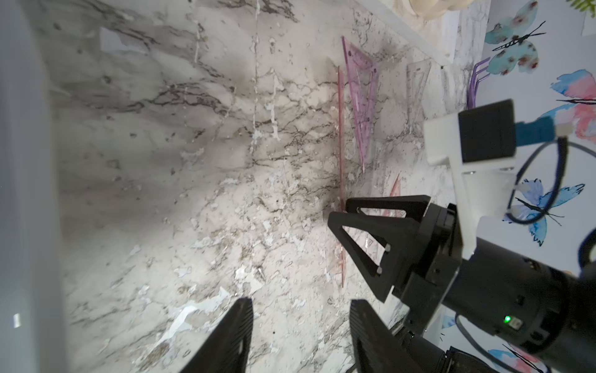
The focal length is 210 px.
From where this photo was taken, how far away is pixel 233,191? [cm] A rough figure will do. Number only.
Answer: 15
From where this photo was taken, how far away is pixel 445,34? [cm] A rough figure will do. Number only.
Answer: 31
From where this photo was taken, how far away is pixel 309,272? [cm] A rough figure will do. Number only.
Answer: 22
From where this photo was taken, how far away is pixel 218,357? [cm] A rough figure will do. Number only.
Answer: 6
From where this photo was taken, how far away is pixel 238,259? [cm] A rough figure will do. Number only.
Answer: 16
From where this photo was taken, how far away is pixel 429,140? [cm] A rough figure will do. Number only.
Answer: 12
